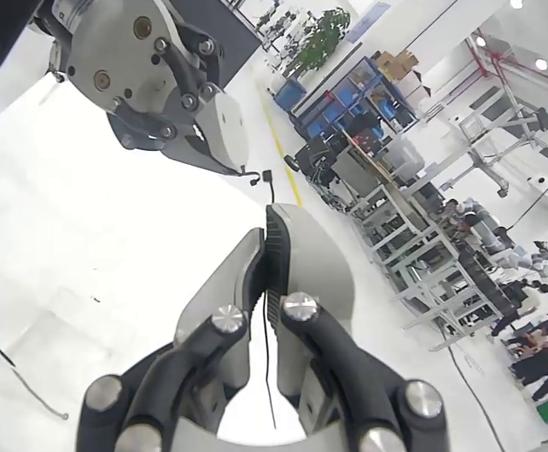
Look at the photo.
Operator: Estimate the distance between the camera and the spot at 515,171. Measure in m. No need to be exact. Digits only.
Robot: 5.9
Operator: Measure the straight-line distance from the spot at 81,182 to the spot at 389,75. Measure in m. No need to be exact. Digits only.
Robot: 5.5
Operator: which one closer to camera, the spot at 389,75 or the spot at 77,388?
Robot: spot at 77,388
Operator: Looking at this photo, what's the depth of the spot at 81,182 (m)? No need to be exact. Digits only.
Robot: 0.5
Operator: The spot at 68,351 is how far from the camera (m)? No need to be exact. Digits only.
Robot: 0.3
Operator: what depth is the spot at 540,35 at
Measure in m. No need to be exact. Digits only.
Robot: 5.5
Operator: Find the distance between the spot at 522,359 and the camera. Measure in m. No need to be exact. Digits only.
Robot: 5.3
